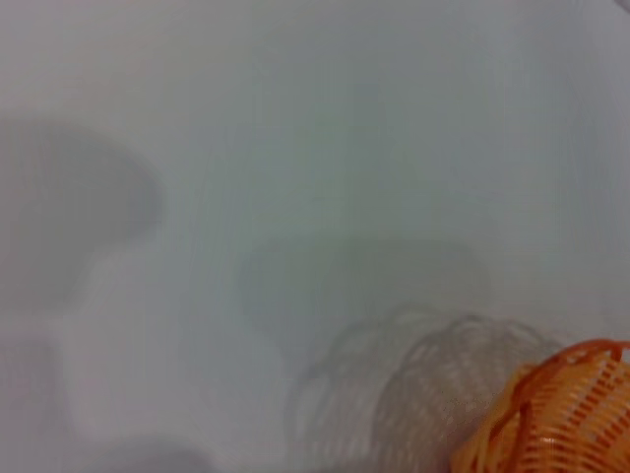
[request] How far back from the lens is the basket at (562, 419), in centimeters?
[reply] 21.9 cm
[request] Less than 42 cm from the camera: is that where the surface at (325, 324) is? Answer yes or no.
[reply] yes
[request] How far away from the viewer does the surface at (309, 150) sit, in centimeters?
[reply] 20.3 cm
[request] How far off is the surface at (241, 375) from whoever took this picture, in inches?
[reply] 6.9 in
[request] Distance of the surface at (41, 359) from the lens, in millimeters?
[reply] 146 mm
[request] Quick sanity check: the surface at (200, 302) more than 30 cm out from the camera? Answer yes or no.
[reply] no
